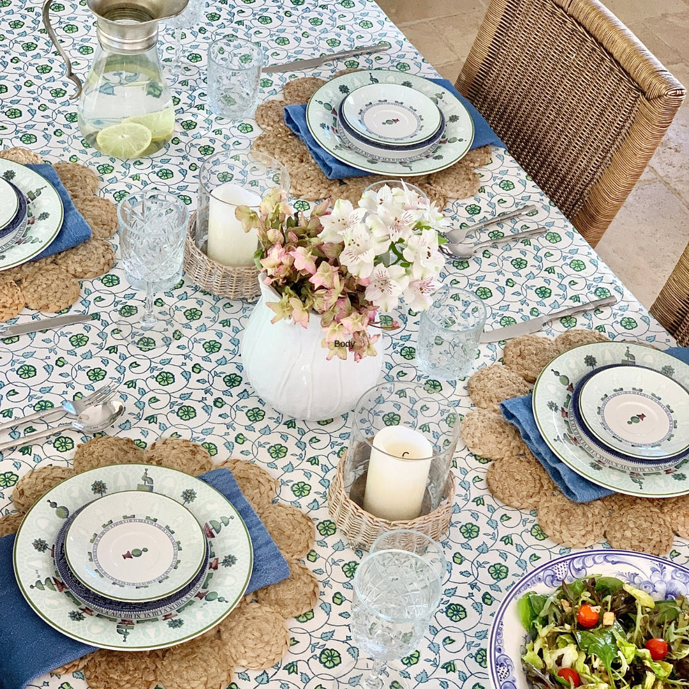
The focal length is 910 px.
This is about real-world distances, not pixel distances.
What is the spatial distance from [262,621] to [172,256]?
0.52 m

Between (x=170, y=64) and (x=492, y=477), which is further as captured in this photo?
(x=170, y=64)

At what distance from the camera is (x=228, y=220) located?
4.37 feet

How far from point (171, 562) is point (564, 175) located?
1239mm

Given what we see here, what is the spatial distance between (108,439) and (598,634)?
0.64 metres

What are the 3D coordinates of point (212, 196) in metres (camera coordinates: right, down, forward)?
(-0.19, -0.22, 1.33)

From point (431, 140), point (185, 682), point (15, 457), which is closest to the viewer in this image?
point (185, 682)

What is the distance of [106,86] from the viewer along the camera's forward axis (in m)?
1.49

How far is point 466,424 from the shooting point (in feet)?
4.23

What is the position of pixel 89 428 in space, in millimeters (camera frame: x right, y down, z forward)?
(-335, 110, 1200)

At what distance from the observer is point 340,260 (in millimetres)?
1050

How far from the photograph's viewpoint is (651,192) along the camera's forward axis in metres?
3.41

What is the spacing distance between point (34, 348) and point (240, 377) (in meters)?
0.29

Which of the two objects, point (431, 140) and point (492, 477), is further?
point (431, 140)

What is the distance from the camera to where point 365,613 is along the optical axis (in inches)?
37.6

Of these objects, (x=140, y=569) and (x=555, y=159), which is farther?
(x=555, y=159)

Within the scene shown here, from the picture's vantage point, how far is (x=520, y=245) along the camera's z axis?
1.57 metres

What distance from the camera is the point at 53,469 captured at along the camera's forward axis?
1143 millimetres

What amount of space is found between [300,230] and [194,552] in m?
0.40

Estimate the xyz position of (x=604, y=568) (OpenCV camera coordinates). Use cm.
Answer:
(31, 27, 110)

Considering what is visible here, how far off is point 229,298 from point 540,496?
55 cm

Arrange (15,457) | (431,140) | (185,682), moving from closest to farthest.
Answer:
(185,682)
(15,457)
(431,140)

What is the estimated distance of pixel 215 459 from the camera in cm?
120
